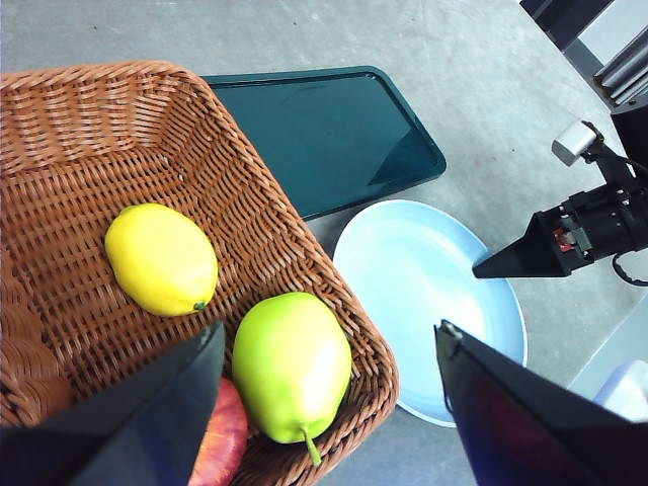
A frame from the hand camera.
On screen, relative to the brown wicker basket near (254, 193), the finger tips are lower.
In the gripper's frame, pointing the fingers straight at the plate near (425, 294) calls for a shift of 0.087 metres right and 0.121 metres down.
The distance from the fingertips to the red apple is 0.078 metres.
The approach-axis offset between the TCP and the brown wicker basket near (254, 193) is 0.207 metres.
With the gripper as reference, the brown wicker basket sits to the left.
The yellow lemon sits 0.269 metres from the camera.
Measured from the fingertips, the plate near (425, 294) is 0.306 metres away.
